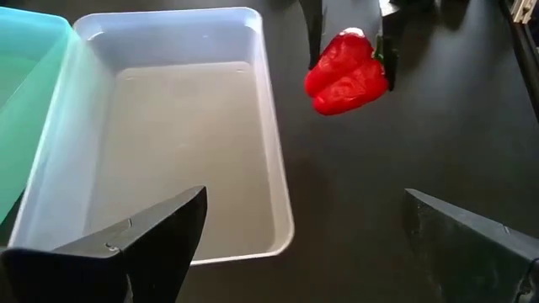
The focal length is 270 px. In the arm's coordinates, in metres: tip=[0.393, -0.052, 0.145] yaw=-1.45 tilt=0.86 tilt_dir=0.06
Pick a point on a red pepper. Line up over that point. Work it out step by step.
Red pepper: pixel (347, 83)
Where the gripper would land: (275, 256)
Error right in the picture: about 0.058 m
Error up in the picture: about 0.128 m
Picture right, in the arm's axes = (cos(yaw), sin(yaw)) = (cos(-1.45), sin(-1.45)) = (0.121, -0.993)
Picture up, in the arm's axes = (-sin(yaw), cos(yaw)) = (0.993, 0.121)
Move = error right * picture right + error up * picture up = 0.058 * (0.121, -0.993) + 0.128 * (0.993, 0.121) = (0.134, -0.042) m
Goal = tip + move = (0.393, -0.052) + (0.134, -0.042) = (0.527, -0.094) m
Distance to move = sqrt(0.134^2 + (-0.042)^2) = 0.140 m
Already lined up (within 0.02 m)? 0.140 >= 0.02, so no
